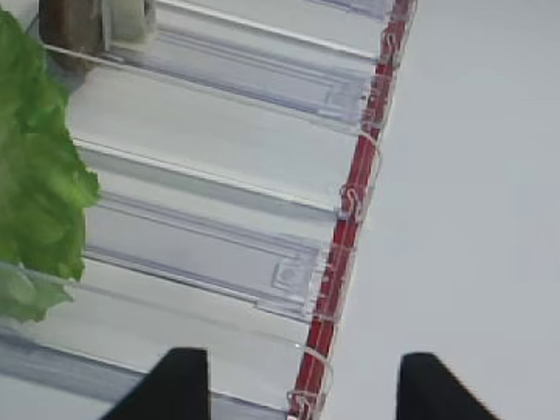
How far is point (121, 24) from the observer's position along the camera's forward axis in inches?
15.17

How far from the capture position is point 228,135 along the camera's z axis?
0.383 metres

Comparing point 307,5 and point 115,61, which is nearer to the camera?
point 115,61

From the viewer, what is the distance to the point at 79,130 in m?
0.374

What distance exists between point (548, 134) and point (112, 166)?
0.231 metres

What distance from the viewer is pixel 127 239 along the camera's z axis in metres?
0.339

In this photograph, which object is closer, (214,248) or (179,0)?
(214,248)

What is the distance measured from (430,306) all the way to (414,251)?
1.15 inches

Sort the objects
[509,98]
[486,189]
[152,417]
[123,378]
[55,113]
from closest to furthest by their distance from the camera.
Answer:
[152,417], [55,113], [123,378], [486,189], [509,98]

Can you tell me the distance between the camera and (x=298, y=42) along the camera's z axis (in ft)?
1.419

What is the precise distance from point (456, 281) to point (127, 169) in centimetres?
16.3

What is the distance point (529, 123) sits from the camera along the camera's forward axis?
414 millimetres

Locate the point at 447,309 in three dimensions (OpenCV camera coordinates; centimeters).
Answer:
(7.5, 4.4, 33.4)

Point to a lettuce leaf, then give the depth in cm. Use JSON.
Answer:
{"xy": [22, 182], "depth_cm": 26.8}

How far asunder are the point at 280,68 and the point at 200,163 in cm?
8.2

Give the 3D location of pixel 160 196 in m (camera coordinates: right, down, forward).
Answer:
(-0.055, -0.006, 0.355)

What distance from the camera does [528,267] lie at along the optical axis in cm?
35.4

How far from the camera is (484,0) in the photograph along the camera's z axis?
0.477 metres
